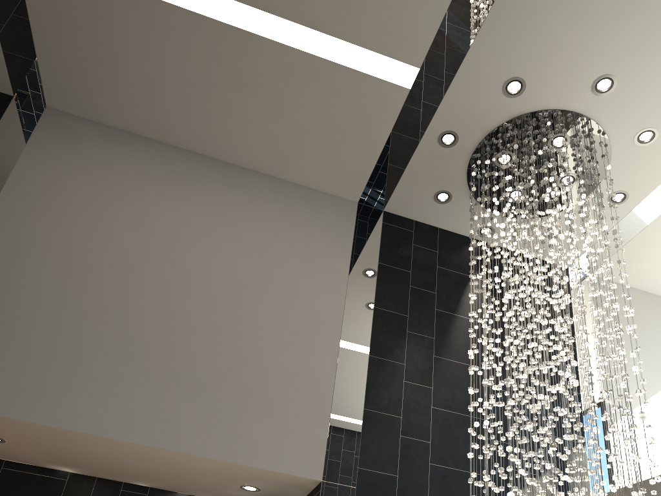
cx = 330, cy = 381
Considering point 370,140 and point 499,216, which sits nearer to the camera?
point 370,140

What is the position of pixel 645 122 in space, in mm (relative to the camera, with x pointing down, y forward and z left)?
(-2249, 4829, -2735)

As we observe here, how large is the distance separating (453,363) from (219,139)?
3.21m

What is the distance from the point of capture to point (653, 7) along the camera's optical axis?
403 centimetres

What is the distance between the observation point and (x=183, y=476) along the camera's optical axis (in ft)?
16.4

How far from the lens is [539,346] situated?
4511 mm

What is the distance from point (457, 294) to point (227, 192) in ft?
8.51

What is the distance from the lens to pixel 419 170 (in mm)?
5574

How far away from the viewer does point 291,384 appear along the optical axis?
491cm

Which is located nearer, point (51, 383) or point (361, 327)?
point (51, 383)

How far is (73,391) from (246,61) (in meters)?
3.13

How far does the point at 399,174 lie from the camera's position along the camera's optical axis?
18.5 ft

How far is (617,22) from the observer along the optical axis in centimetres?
415

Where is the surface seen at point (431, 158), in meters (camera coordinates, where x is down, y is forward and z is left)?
(-2.18, 5.43, -0.99)

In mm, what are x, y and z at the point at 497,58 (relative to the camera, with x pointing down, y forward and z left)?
(-2609, 4493, -1347)

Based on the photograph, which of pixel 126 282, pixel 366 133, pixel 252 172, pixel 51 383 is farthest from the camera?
pixel 252 172

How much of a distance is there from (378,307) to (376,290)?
197 millimetres

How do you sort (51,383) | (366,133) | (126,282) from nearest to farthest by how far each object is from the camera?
(51,383) → (126,282) → (366,133)

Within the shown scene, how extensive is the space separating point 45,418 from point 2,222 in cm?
186

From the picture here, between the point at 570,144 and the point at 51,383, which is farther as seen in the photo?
the point at 570,144

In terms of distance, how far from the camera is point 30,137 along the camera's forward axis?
17.1ft

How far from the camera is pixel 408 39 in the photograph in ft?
14.6

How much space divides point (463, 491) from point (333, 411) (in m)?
1.36
